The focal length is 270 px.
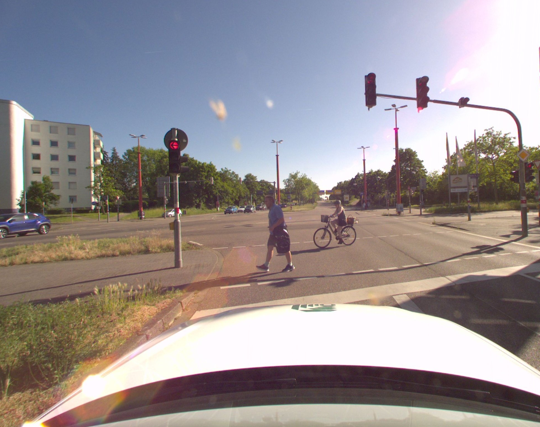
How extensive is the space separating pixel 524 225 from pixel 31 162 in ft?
251

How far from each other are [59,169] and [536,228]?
74.8 meters

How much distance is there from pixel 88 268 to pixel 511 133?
43.5m

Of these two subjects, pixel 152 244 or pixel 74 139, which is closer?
pixel 152 244

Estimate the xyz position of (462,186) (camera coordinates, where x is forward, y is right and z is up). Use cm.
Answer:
(3073, 2451, 333)

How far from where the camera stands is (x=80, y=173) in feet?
205

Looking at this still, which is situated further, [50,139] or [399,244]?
[50,139]

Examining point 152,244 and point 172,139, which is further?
point 152,244

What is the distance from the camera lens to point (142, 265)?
7785 mm

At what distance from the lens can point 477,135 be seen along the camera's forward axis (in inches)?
1164

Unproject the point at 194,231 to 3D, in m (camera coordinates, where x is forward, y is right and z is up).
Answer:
(16.90, -4.26, -1.04)

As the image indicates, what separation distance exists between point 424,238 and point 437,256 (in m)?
3.96

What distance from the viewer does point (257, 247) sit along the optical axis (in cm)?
1013

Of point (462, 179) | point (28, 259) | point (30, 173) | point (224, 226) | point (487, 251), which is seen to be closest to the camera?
point (487, 251)

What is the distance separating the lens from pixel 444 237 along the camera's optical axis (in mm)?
10487

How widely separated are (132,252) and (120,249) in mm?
494

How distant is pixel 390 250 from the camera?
8224mm

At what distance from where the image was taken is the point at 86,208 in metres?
63.1

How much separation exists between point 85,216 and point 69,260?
163ft

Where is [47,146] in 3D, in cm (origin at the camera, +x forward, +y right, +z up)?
(6057, -4343, 1346)

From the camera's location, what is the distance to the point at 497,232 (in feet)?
36.8

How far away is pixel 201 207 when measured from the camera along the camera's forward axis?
236 feet

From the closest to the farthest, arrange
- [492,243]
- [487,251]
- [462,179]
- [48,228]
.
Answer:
1. [487,251]
2. [492,243]
3. [48,228]
4. [462,179]
